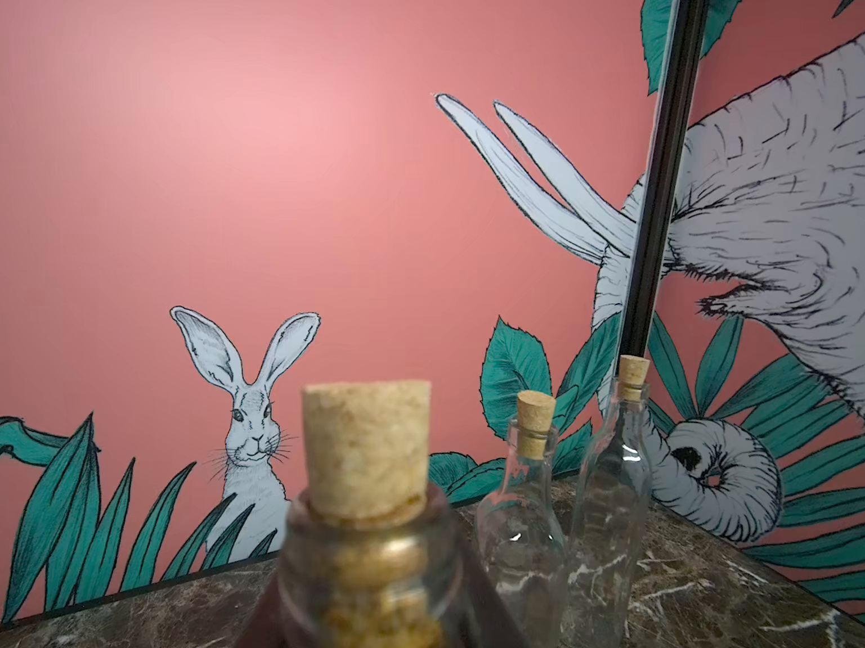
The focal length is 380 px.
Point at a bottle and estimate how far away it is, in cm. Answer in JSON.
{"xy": [614, 476], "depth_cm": 33.3}
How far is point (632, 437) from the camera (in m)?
0.334
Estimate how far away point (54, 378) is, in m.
0.374
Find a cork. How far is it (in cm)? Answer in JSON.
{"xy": [535, 404], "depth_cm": 22.9}
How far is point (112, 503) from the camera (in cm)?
41.3
